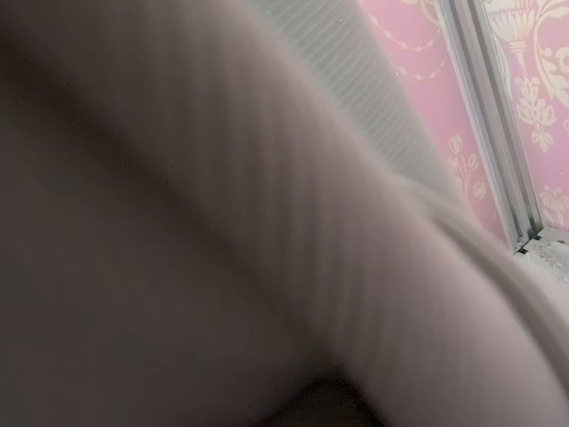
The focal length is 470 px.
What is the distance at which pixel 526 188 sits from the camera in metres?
0.60

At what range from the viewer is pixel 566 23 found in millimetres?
432

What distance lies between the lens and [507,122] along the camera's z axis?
0.56m

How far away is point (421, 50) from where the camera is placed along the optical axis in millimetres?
528

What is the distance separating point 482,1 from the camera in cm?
50.8

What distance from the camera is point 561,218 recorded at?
579 mm
